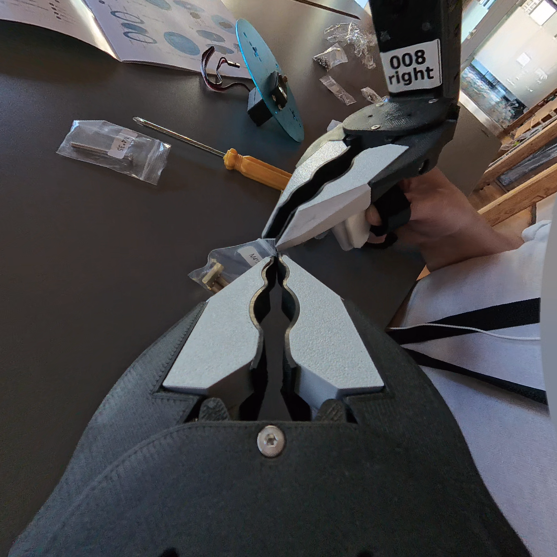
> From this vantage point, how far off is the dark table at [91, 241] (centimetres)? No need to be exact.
14 cm
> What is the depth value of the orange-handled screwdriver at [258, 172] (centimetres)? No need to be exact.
21 cm
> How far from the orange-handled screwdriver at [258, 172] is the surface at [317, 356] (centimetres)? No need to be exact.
19 cm
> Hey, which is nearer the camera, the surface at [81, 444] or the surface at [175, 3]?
The surface at [81, 444]
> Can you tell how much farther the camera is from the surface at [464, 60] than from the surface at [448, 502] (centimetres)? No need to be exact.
454 cm
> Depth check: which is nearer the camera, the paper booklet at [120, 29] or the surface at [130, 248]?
The surface at [130, 248]
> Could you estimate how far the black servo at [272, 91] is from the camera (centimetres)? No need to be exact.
23 cm
